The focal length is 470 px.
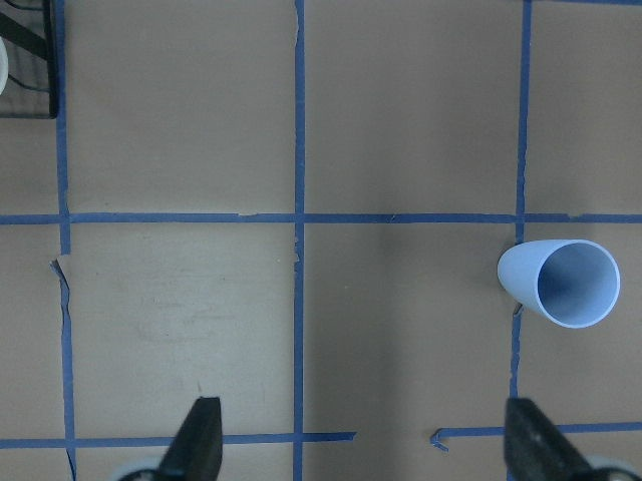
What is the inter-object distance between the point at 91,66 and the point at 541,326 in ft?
1.80

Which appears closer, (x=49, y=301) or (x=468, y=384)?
(x=49, y=301)

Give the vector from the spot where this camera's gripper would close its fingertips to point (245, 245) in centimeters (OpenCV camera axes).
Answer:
(-9.5, -5.5, 32.9)

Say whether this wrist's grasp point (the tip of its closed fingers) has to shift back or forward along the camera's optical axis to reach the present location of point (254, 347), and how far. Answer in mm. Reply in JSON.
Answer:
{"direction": "forward", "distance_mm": 336}

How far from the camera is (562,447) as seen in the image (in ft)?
0.38

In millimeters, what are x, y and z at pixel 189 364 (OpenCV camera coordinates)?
(-143, 129, 493)

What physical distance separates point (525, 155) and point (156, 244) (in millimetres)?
403

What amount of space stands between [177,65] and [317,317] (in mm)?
298

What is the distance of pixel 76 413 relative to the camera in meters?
0.49

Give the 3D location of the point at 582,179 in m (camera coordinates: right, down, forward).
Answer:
(0.284, -0.069, 0.509)

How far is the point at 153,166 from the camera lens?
478 mm

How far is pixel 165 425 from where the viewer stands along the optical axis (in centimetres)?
49.5

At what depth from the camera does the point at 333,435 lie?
508 mm

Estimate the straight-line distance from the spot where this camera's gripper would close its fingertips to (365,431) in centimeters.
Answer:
38.2

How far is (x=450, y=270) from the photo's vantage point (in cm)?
50.5

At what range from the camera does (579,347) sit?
0.52 m

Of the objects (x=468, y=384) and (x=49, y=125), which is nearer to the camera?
(x=49, y=125)

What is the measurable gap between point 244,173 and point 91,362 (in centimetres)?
25.4

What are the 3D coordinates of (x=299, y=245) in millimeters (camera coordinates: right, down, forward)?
(-26, 3, 493)

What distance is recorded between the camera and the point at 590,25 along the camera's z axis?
49.9 cm

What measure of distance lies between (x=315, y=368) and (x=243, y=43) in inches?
13.73

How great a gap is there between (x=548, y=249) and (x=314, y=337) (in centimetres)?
24.6

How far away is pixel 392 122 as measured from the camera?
19.35 inches

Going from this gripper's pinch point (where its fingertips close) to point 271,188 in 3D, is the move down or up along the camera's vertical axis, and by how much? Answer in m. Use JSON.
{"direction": "up", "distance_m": 0.114}
